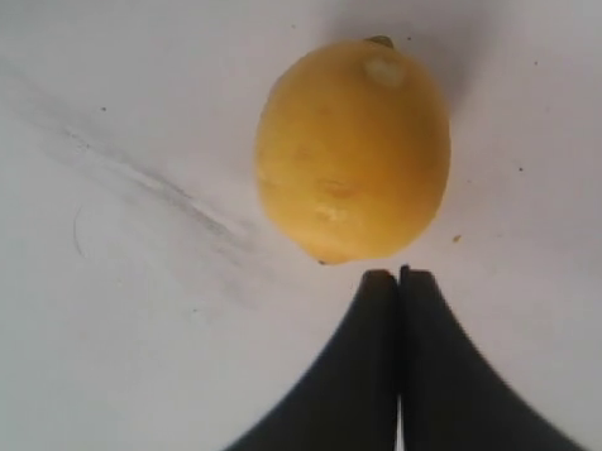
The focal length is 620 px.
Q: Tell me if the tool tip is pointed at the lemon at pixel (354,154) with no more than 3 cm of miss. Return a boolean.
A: True
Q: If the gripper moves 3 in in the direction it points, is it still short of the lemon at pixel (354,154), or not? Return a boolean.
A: False
